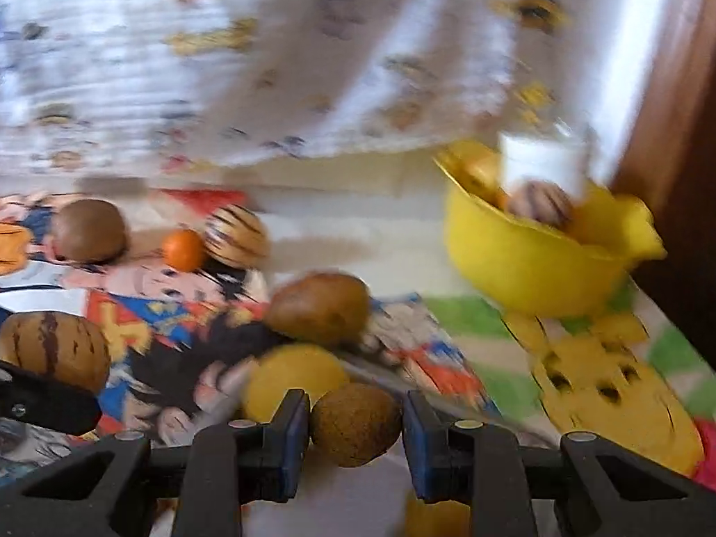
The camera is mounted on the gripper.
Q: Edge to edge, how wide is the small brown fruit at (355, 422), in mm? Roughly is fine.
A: 25 mm
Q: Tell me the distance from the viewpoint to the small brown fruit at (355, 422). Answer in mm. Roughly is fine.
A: 140 mm
